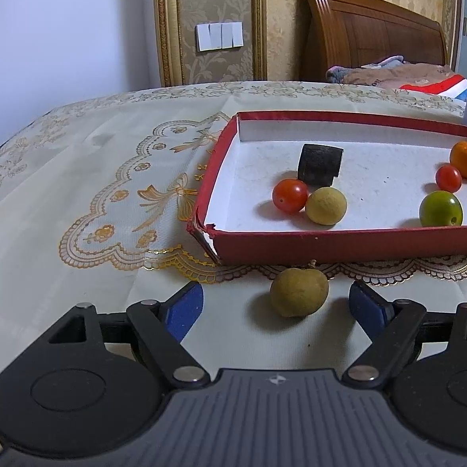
Need depth of the green fruit at pixel (x=439, y=209) from the camera. (in centimetres) No need to be exact. Answer: Around 18 centimeters.
Tell me if the red tomato at pixel (x=291, y=192) would slide into a 1 centimeter opening without touching the sides. Answer: No
Tell me which of the red tomato at pixel (x=291, y=192) and the wooden headboard at pixel (x=355, y=28) sits nearer to the lens. Answer: The red tomato is in front.
What is the Euclidean distance between the wooden headboard at pixel (x=355, y=28) and the red tomato at pixel (x=291, y=192), in centimetres? No need to be exact. Answer: Around 133 centimeters, point to point.
